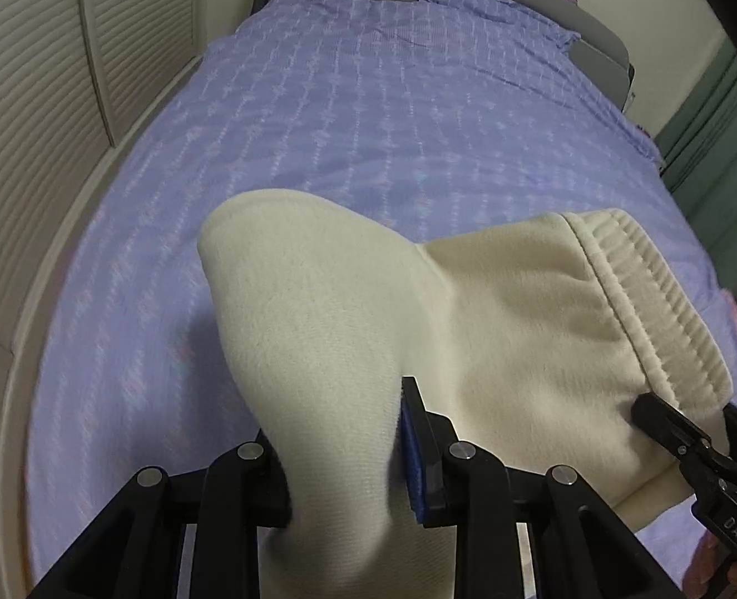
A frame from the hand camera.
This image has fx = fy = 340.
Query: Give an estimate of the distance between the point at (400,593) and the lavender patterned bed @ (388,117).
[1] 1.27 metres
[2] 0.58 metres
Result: 2
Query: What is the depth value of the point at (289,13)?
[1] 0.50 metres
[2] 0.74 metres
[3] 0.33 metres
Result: 2
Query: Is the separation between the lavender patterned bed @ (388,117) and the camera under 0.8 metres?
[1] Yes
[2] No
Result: 1
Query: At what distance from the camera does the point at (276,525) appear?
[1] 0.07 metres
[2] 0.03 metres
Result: 1
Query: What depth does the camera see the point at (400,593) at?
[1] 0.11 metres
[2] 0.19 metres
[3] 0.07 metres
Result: 3
